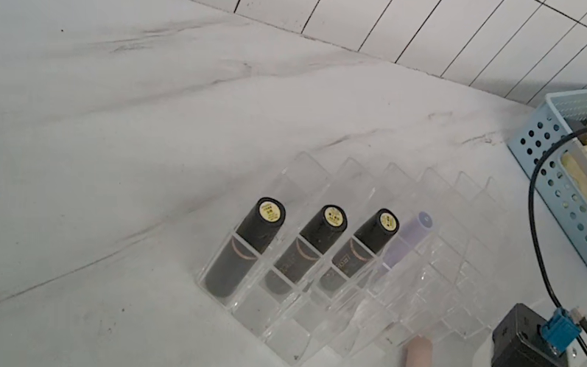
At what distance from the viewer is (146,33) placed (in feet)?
1.387

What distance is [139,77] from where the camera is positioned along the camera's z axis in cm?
39.7

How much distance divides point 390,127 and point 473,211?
11.9 centimetres

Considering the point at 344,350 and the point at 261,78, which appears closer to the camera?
the point at 344,350

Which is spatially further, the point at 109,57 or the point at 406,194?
the point at 406,194

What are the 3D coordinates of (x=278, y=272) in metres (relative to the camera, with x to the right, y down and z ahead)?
(-0.006, 0.051, 0.322)

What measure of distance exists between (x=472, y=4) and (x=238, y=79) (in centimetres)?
30.3

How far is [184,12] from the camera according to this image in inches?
17.99

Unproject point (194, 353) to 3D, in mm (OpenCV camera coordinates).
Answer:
(-53, 90, 311)

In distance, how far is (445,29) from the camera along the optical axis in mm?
576

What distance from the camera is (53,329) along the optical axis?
0.948ft

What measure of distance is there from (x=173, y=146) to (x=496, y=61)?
463 mm

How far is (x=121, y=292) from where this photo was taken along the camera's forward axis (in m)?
0.311

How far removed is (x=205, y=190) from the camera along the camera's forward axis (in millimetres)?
372

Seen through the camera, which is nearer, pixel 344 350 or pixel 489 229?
pixel 344 350

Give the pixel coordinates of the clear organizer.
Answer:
[421,295]

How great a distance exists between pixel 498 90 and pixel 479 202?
252 millimetres

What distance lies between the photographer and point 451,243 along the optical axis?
457 mm
